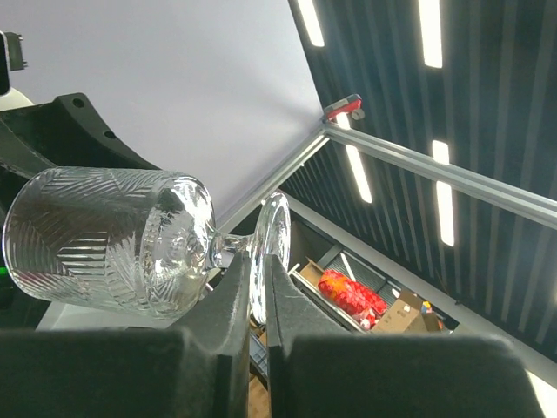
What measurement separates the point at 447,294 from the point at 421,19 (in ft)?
11.21

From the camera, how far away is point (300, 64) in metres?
0.89

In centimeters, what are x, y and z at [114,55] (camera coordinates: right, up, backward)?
(-28.0, 26.2, -62.7)

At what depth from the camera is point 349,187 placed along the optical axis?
15.318ft

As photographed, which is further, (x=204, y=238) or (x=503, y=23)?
(x=503, y=23)

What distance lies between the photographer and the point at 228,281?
0.360ft

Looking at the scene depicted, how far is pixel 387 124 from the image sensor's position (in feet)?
10.90

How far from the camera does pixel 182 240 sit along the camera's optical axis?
6.32 inches

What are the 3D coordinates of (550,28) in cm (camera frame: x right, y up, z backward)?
(142.2, 94.5, -199.8)

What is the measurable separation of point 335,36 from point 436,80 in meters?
0.94

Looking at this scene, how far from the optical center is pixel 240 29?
0.76 m

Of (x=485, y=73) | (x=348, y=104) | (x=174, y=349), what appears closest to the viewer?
(x=174, y=349)

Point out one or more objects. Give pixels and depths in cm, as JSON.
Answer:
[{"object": "bowl", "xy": [112, 239], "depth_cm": 15.1}]

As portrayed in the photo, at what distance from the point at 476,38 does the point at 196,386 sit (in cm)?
276.5

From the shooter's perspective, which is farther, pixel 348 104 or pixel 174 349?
pixel 348 104

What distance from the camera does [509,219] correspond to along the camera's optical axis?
10.331ft

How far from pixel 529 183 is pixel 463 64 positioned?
0.96 m

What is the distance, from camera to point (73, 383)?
0.099 ft
